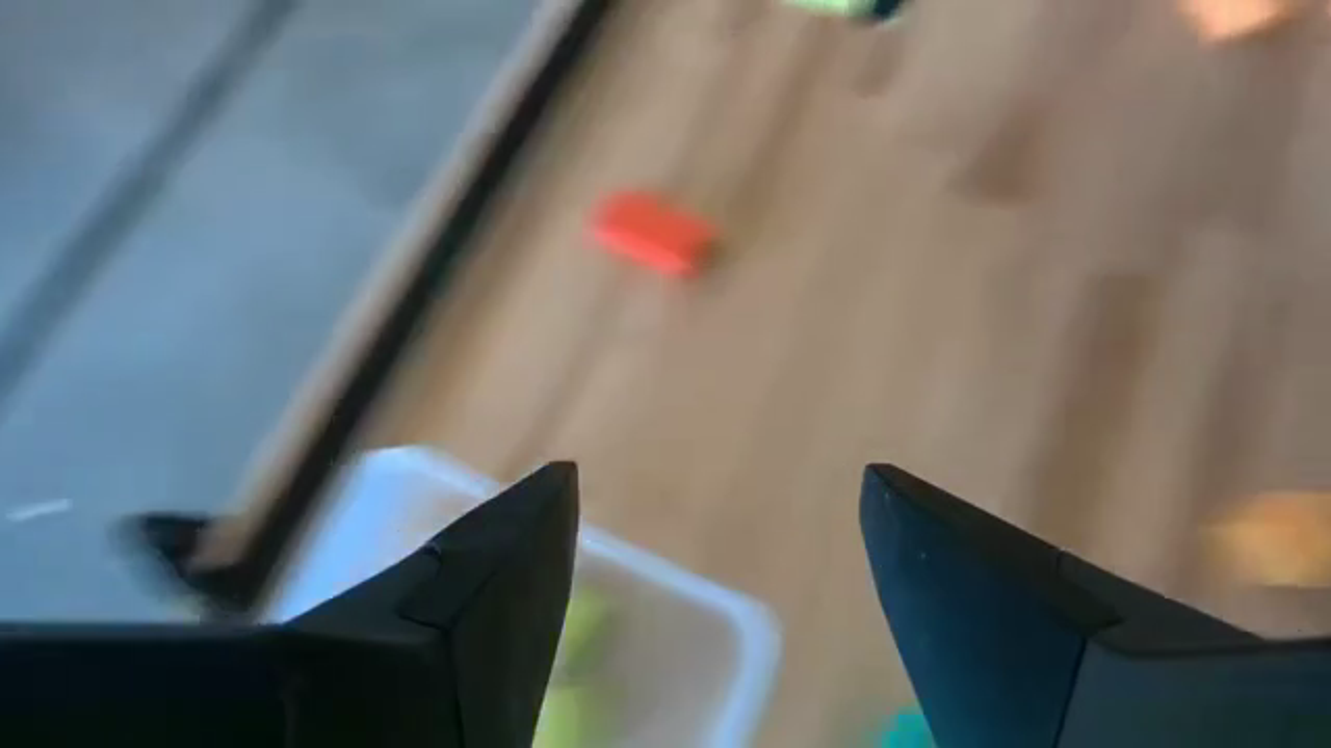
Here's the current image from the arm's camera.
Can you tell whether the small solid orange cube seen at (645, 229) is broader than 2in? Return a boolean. false
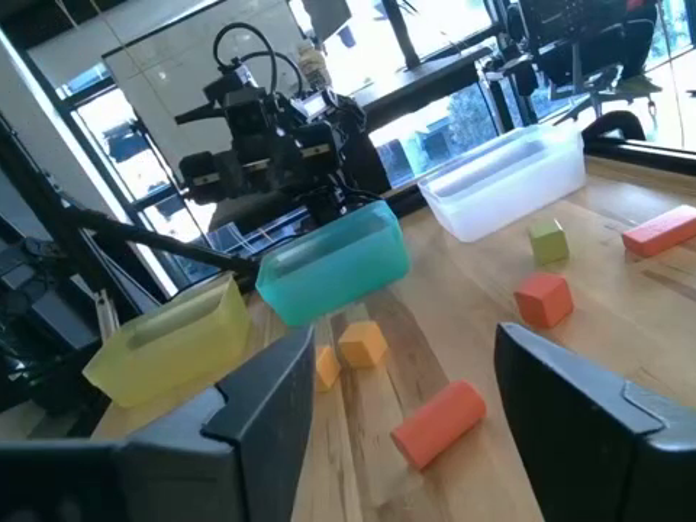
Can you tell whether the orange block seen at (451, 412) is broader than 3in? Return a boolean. false
